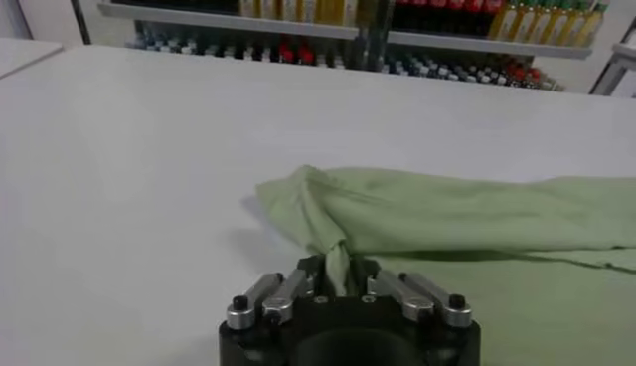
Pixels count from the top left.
What's the camera-distance offset of pixel <386, 39> beyond pixel <72, 138>, in meters?
0.816
What's the straight distance from pixel <506, 135> over to pixel <72, 138>, in meters?
0.522
What's the camera depth reading for pixel <597, 158>, in meters?
0.422
distance from pixel <386, 39> to pixel <592, 349>, in meters?
1.116
How much is the distance from pixel <221, 277> to pixel <597, 158>, in meters?
0.484
From the camera's point of view, which is nearer: pixel <506, 135> or pixel <626, 207>?
pixel <626, 207>
If I'm looking through this camera, how far away is pixel <221, 277>, in meters?
0.224
In this picture, how far from the camera is pixel <592, 349>, in meters?
0.234
